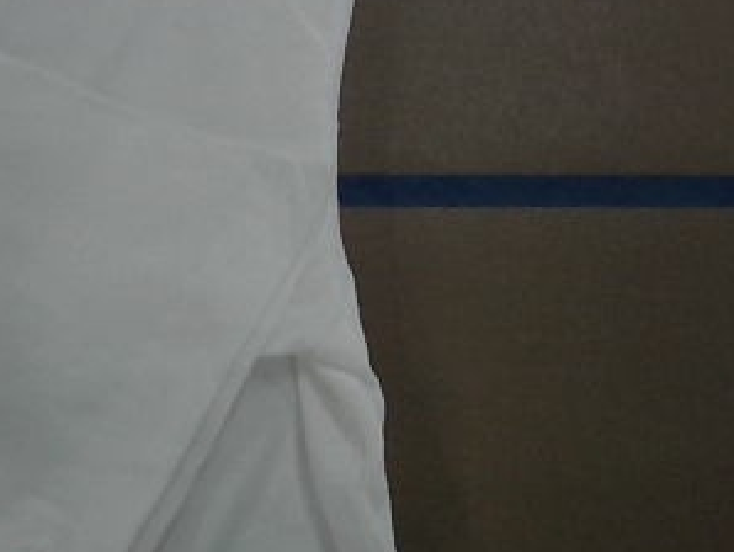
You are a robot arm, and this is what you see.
What's the camera's distance to point [188, 117]? Use a full sentence. Seen from the camera, point [188, 117] lies at a depth of 12.3 in.
Report the depth value at point [422, 378]. Use a full sentence. In this image, the depth of point [422, 378] is roughly 11.6 in.
Tell me the distance between the camera and point [343, 444]. Use a full sentence. Point [343, 444] appears at a camera distance of 11.0 in.
